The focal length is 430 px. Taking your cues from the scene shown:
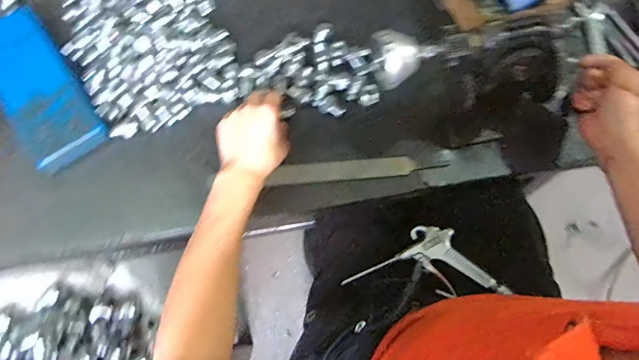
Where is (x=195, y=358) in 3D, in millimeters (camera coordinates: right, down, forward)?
(-103, 148, 354)

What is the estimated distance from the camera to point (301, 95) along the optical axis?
56.7 centimetres

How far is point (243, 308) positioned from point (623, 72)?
88.1 cm

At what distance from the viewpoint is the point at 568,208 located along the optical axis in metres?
1.12

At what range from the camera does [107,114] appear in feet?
1.83

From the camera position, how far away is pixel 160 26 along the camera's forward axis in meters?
0.59

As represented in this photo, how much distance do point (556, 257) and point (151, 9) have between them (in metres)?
1.09

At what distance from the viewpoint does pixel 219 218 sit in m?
0.43

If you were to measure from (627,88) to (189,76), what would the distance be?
0.52m

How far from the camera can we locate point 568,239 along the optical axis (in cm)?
111.3

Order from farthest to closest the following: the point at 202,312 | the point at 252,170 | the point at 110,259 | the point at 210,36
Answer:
the point at 210,36
the point at 110,259
the point at 252,170
the point at 202,312

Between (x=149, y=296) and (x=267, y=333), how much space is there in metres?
0.54

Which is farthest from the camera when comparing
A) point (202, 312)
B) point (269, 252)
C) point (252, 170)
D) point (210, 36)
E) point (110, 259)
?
point (269, 252)

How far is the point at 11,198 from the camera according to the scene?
0.55 meters

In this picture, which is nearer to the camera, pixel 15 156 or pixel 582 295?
pixel 15 156

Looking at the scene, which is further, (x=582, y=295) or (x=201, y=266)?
(x=582, y=295)

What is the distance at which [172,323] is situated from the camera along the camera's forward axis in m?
0.36

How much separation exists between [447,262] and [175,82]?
442mm

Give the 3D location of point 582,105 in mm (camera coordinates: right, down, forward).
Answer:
(305, -87, 495)

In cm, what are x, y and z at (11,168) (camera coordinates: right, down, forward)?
(-40.3, -1.5, 55.9)

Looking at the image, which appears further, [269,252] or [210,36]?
[269,252]

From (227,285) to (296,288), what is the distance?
67.5cm

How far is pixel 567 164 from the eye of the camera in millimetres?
556
